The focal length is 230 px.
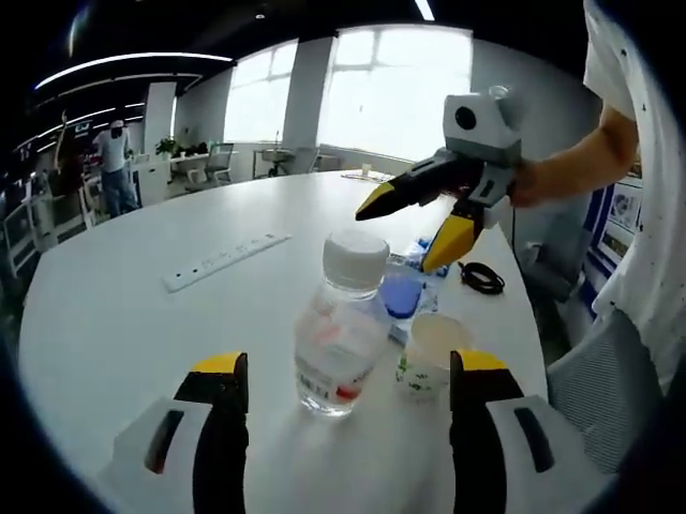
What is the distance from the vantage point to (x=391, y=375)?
22.7cm

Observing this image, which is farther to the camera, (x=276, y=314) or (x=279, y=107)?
(x=279, y=107)

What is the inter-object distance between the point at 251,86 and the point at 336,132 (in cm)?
209.0

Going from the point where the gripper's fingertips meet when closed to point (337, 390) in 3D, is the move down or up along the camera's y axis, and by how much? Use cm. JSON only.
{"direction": "down", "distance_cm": 3.5}

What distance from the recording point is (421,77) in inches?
70.13

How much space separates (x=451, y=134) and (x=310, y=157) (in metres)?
1.453

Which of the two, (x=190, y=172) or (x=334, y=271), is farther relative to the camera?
(x=190, y=172)

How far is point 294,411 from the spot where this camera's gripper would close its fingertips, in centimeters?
12.1

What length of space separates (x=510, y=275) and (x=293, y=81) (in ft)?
10.947

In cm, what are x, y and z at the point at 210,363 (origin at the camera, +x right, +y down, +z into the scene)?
(-6.3, 4.9, 8.0)

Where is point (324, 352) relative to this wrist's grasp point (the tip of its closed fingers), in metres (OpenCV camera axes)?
(-0.011, 0.003, -0.009)

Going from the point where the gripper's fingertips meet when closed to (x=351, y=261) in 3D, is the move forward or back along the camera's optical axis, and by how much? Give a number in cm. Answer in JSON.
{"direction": "back", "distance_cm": 2.4}

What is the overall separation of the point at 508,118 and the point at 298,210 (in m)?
0.623

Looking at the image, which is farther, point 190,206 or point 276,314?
point 190,206

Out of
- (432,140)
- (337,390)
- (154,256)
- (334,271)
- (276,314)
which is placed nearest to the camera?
(334,271)

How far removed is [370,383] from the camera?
215 millimetres

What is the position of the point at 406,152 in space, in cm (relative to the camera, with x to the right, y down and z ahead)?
(62.3, -111.4, 221.7)

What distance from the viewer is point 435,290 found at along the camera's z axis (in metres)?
0.392

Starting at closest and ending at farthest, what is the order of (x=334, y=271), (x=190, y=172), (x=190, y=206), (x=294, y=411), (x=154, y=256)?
(x=334, y=271), (x=294, y=411), (x=154, y=256), (x=190, y=206), (x=190, y=172)

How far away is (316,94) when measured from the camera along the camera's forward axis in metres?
2.339

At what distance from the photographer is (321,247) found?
47.7 cm

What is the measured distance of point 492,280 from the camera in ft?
1.445

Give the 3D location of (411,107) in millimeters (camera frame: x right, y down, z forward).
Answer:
(664, -1587, 1988)

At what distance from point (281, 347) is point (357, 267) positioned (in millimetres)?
192

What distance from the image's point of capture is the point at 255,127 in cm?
307.6

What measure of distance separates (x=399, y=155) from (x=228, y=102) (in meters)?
3.545

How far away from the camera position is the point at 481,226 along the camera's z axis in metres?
0.154
